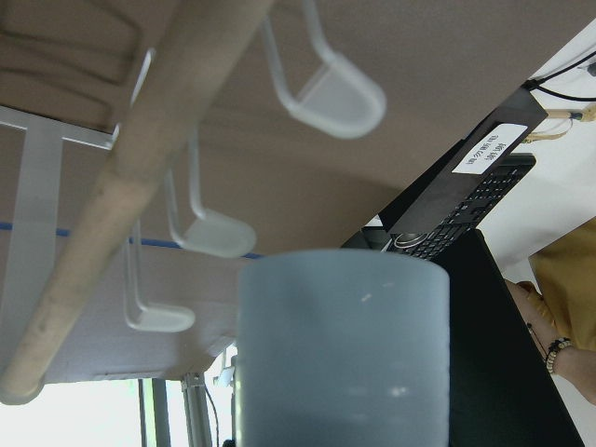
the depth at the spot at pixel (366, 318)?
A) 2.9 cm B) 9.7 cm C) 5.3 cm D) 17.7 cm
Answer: B
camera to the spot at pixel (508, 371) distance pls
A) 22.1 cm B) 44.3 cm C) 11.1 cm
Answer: B
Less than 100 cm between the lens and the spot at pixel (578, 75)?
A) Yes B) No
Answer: A
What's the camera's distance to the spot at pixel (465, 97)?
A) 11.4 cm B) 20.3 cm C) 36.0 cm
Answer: C
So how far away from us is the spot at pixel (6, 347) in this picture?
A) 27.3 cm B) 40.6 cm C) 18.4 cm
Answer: C
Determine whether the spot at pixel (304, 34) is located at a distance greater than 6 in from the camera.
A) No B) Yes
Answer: B
